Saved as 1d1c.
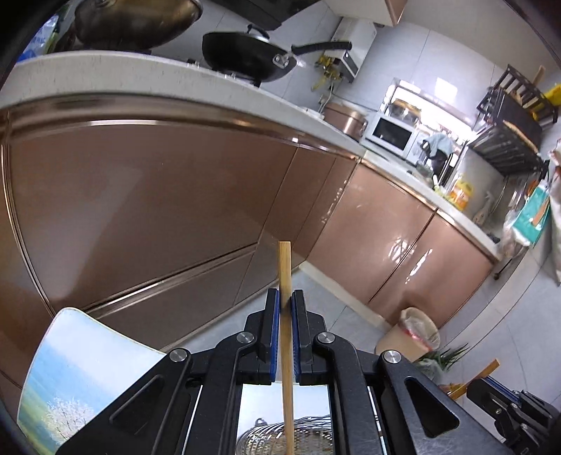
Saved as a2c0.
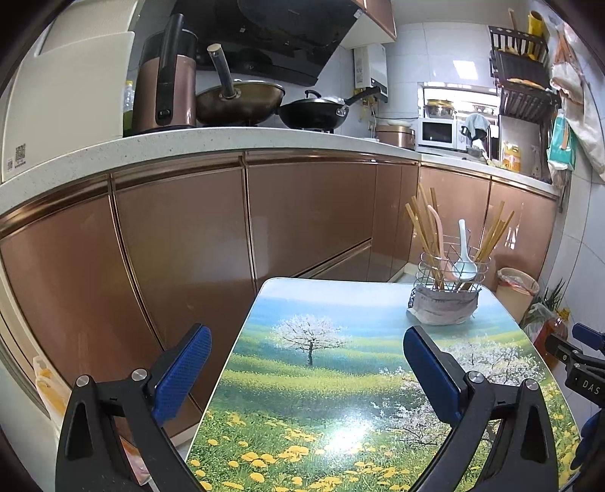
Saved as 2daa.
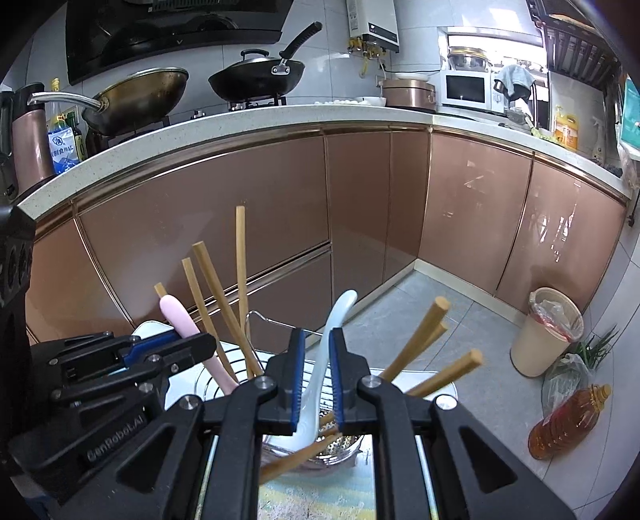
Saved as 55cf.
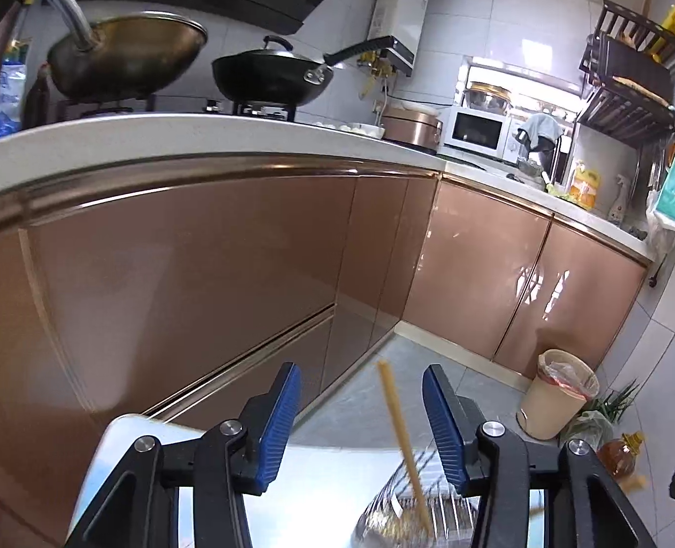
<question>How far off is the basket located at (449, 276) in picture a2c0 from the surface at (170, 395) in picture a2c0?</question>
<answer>The estimated distance from the basket located at (449, 276) in picture a2c0 to the surface at (170, 395) in picture a2c0 is 16.4 inches.</answer>
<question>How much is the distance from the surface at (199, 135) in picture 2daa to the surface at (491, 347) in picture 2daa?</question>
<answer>Measured in 3D, the distance from the surface at (199, 135) in picture 2daa to the surface at (491, 347) in picture 2daa is 45.6 inches.</answer>
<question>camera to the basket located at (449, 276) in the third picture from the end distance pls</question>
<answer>By my estimate, the basket located at (449, 276) in the third picture from the end is 13.9 inches from the camera.</answer>
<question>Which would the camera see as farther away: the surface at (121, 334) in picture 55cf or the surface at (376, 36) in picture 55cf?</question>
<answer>Between the surface at (121, 334) in picture 55cf and the surface at (376, 36) in picture 55cf, the object deeper in the scene is the surface at (376, 36) in picture 55cf.</answer>
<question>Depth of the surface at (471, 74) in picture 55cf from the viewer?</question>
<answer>The camera is separated from the surface at (471, 74) in picture 55cf by 52.9 inches.</answer>
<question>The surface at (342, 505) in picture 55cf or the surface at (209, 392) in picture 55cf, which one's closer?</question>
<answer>Measured from the camera, the closer of the surface at (209, 392) in picture 55cf and the surface at (342, 505) in picture 55cf is the surface at (342, 505) in picture 55cf.</answer>
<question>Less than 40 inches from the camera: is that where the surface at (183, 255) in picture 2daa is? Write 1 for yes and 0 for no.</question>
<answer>1</answer>
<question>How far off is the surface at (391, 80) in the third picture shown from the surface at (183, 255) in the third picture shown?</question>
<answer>The distance separating the surface at (183, 255) in the third picture shown and the surface at (391, 80) in the third picture shown is roughly 54.6 inches.</answer>
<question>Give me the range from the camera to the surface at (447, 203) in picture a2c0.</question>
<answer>In camera coordinates, the surface at (447, 203) in picture a2c0 has a depth of 44.9 inches.</answer>
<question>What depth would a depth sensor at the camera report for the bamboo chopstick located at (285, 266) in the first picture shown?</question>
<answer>The depth at the bamboo chopstick located at (285, 266) in the first picture shown is 5.0 inches.</answer>
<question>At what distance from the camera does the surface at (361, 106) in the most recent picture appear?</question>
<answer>The depth at the surface at (361, 106) in the most recent picture is 54.2 inches.</answer>
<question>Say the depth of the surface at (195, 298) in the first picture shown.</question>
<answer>The z-distance from the camera to the surface at (195, 298) in the first picture shown is 20.6 inches.</answer>
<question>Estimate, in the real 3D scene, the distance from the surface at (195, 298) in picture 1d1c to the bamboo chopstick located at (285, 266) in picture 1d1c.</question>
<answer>Measured in 3D, the distance from the surface at (195, 298) in picture 1d1c to the bamboo chopstick located at (285, 266) in picture 1d1c is 19.1 inches.</answer>
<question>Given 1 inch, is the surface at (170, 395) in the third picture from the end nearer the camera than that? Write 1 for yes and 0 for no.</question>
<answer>0</answer>
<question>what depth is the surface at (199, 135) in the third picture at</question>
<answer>The surface at (199, 135) in the third picture is at a depth of 13.9 inches.</answer>
